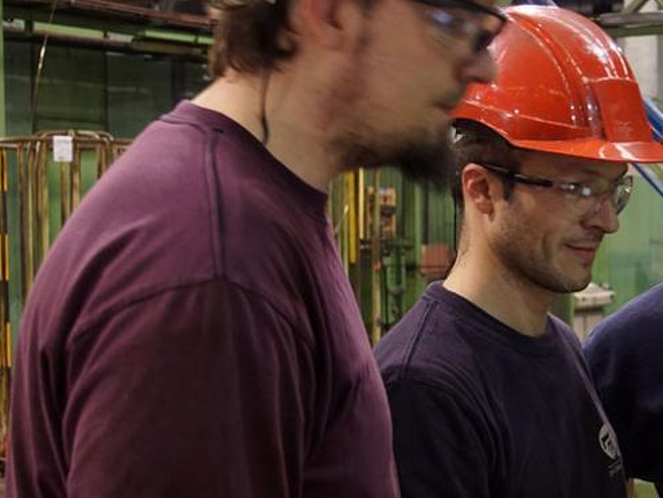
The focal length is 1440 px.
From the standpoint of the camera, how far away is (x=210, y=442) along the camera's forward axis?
3.63ft

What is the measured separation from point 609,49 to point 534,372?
0.64 metres

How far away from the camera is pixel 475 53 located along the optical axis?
4.52 feet

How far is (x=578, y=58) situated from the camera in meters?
2.15

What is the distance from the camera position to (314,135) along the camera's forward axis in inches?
52.1

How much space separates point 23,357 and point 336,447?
28 cm

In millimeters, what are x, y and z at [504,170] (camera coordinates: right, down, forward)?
(241, -109, 1990)

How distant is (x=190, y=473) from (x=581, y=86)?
45.8 inches

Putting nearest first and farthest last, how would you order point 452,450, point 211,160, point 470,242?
point 211,160 < point 452,450 < point 470,242

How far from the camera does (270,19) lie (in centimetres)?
133

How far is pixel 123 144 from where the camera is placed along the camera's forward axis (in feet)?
28.6

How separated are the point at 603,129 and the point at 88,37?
11760mm

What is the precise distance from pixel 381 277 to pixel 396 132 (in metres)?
9.56

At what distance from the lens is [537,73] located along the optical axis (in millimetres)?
2069

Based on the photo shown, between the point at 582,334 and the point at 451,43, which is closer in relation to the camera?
the point at 451,43

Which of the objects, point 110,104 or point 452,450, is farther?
point 110,104

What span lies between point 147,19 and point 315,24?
11.4 metres

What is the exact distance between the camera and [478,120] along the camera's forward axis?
2.04 meters

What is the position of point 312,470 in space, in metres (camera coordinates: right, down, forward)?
(-0.02, 0.19, 1.25)

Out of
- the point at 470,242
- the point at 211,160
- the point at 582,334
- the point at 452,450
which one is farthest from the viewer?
the point at 582,334

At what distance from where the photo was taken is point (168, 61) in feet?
47.5

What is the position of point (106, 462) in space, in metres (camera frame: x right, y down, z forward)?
(-0.17, 0.16, 1.11)

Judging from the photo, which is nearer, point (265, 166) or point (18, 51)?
point (265, 166)
